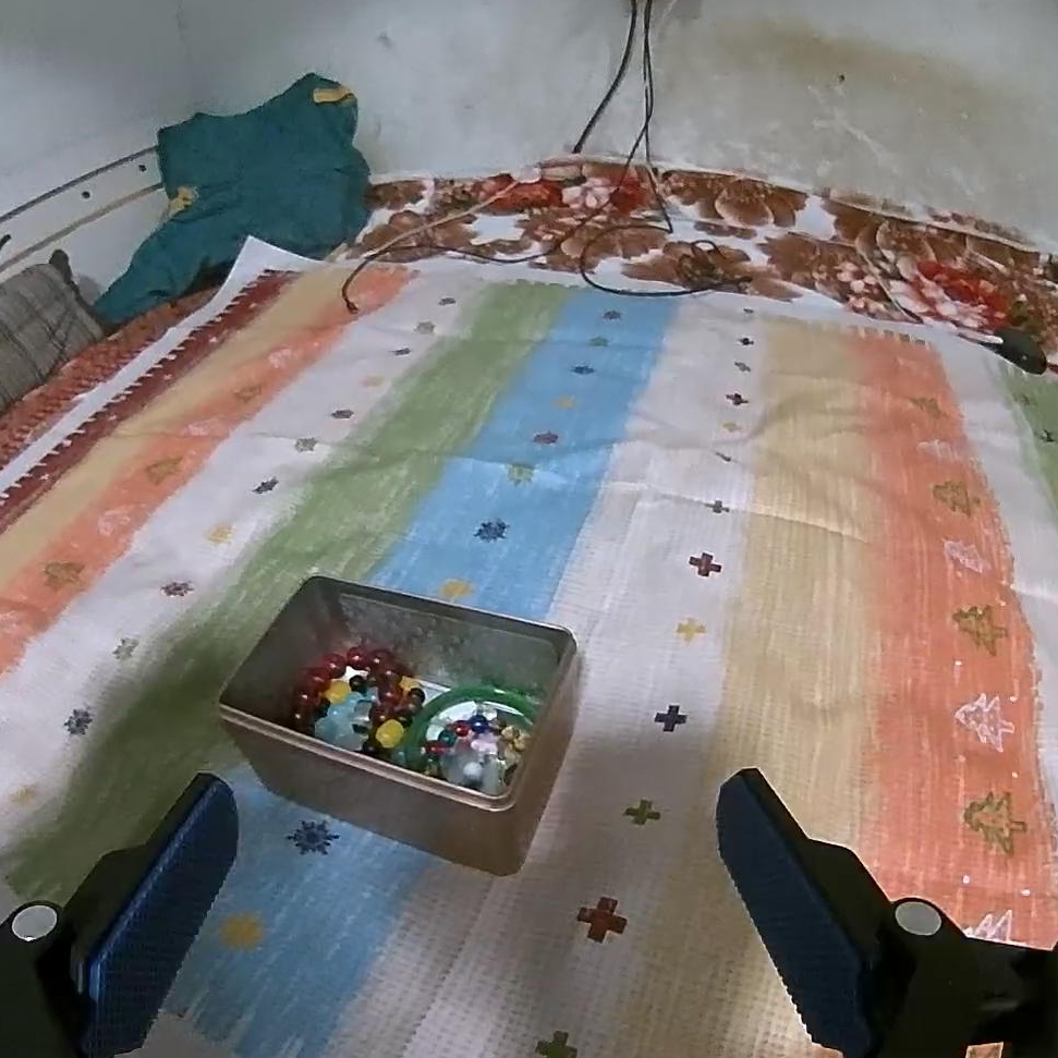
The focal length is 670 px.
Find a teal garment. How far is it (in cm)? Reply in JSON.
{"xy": [280, 175], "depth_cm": 89.2}
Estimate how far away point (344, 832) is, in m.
0.295
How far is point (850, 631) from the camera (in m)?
0.346
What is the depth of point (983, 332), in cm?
60.2
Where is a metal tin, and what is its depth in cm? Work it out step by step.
Pixel: (444, 642)
Endpoints: (356, 823), (438, 601)
Size in the image = √((438 − 356)² + (823 − 601)²) = 237 px
Actual size ≈ 10.9 cm
Distance = focal length × actual size ÷ size in the image = 670 × 10.9 ÷ 237 = 30.8 cm
